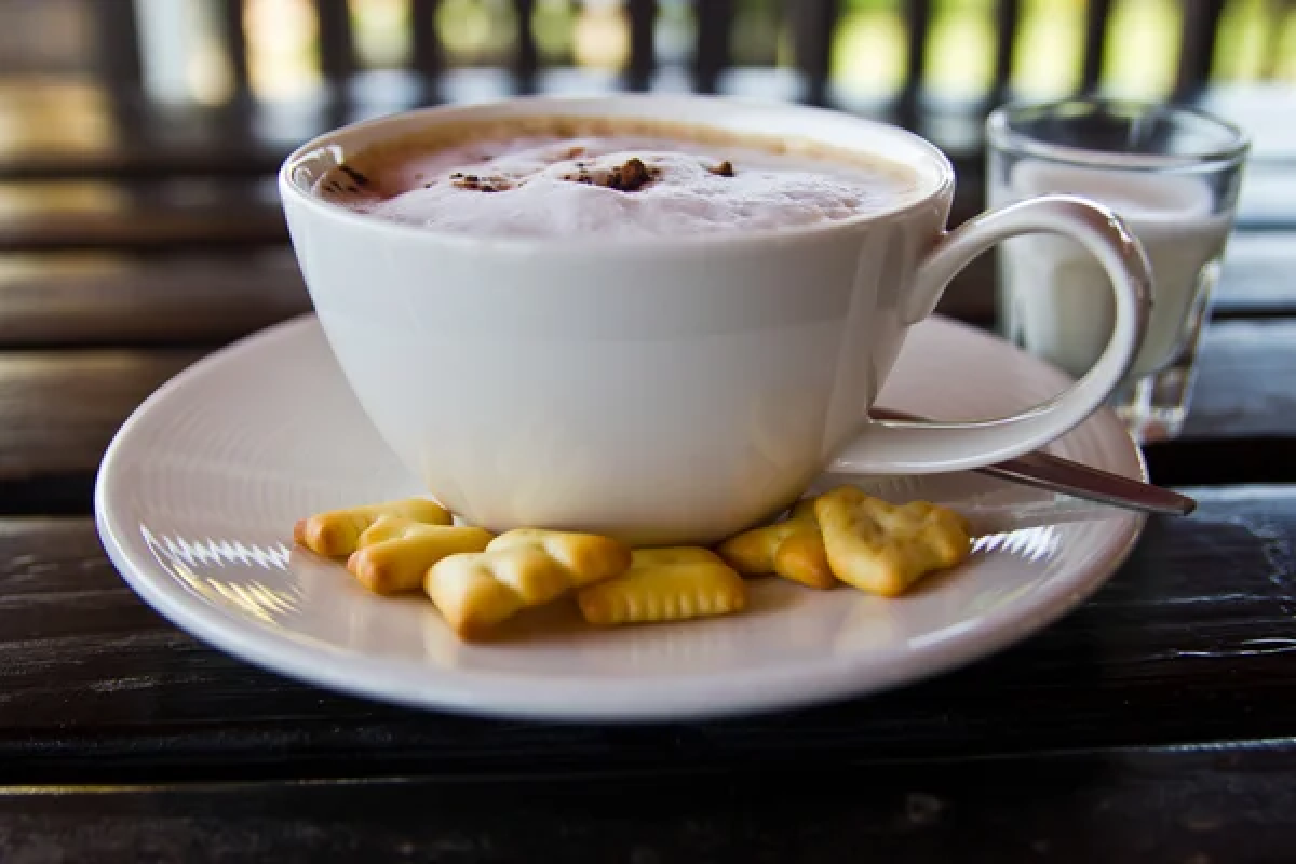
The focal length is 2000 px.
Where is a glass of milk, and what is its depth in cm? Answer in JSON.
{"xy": [1156, 206], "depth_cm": 38.9}
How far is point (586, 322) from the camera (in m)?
0.272
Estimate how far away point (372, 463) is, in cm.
33.1
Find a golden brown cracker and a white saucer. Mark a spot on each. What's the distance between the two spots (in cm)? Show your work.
Golden brown cracker: at (519, 575), depth ≈ 26.6 cm
White saucer: at (778, 653), depth ≈ 25.8 cm
Offset in the image plane ≈ 3.5 cm
Depth offset = 26.6 − 25.8 = 0.8 cm
Total distance = √(offset in the image plane² + depth offset²) = √(3.5² + 0.8²) = 3.6 cm
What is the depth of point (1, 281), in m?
0.449
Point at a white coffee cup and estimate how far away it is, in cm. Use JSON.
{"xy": [668, 335], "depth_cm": 27.4}
